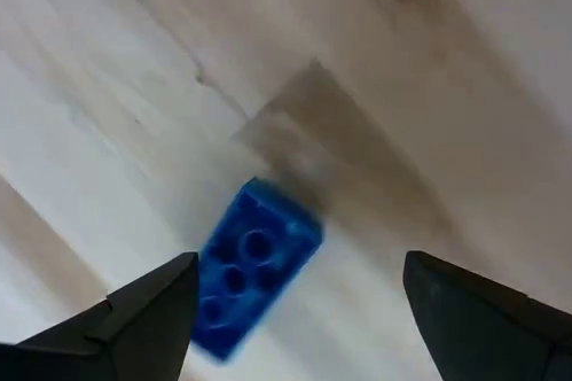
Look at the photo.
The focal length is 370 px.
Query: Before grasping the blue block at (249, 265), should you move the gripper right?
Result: no
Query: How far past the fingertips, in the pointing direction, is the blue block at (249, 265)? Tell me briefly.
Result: Estimated 17 millimetres.
